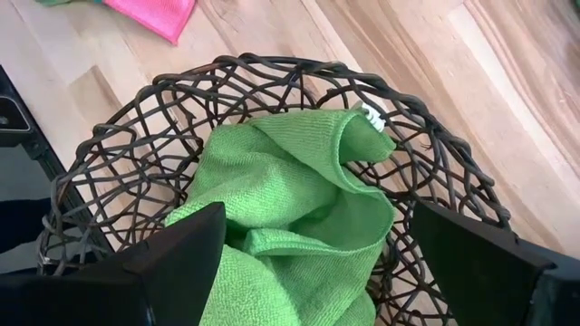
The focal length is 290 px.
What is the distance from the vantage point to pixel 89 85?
31.4cm

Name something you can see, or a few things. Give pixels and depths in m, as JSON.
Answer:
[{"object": "green towel", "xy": [290, 208], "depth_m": 0.201}]

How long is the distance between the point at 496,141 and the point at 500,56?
77mm

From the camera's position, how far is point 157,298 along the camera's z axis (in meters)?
0.06

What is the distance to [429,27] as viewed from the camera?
0.27 metres

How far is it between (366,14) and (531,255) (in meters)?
0.27

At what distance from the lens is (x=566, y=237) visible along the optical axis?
0.27 meters

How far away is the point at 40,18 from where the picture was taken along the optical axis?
1.048 ft

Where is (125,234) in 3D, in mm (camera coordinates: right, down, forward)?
(-154, 64, 264)

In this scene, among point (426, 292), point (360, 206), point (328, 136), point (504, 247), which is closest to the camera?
point (504, 247)

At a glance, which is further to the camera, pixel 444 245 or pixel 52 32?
pixel 52 32

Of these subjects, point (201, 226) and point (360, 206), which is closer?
point (201, 226)

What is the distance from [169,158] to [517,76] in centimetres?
31.9

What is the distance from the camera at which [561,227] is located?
26.8cm

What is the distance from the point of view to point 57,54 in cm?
31.8

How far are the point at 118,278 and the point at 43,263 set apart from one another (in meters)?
0.20

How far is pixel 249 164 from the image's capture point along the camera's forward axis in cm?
21.0

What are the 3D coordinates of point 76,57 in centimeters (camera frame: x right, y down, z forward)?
(-23.8, -11.5, 31.5)
